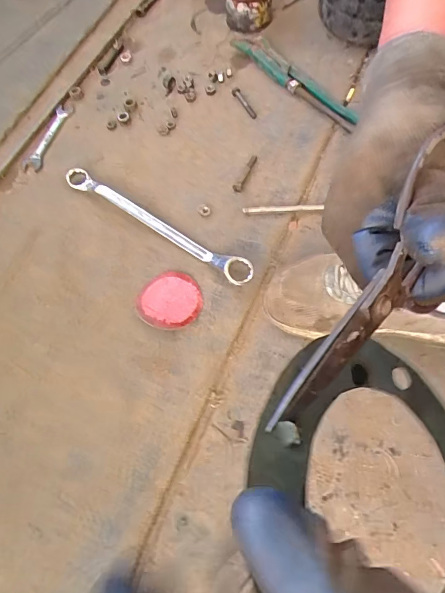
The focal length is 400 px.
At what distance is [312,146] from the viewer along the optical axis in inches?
28.67

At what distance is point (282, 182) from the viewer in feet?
2.288

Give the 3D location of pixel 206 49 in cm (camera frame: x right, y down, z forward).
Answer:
(-3.3, -52.6, 86.0)

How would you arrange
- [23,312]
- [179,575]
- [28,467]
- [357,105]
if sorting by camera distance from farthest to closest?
[357,105]
[23,312]
[28,467]
[179,575]

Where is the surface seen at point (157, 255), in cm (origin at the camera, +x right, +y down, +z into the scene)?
(-10.3, -6.6, 64.4)

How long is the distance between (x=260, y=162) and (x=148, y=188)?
0.205 meters

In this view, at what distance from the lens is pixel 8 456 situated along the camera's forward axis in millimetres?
539

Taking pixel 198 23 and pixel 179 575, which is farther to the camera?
pixel 198 23

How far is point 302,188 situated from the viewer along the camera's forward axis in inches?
27.38

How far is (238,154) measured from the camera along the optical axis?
73.2 cm

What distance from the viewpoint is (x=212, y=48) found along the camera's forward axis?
868 mm

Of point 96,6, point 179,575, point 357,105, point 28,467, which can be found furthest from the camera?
point 96,6

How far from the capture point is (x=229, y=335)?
587 millimetres

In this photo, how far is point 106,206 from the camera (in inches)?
27.13

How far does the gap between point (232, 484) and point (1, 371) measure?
36.3 centimetres

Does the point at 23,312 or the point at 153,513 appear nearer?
the point at 153,513

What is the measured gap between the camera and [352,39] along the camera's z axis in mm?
814

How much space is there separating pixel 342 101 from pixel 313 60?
0.408 ft

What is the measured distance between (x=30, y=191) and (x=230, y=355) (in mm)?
475

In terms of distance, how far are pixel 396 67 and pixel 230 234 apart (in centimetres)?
43.1

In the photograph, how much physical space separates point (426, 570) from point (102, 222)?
0.661 meters

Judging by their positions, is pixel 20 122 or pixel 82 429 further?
pixel 20 122

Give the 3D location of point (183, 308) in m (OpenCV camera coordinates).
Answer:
(-0.059, 0.017, 0.606)
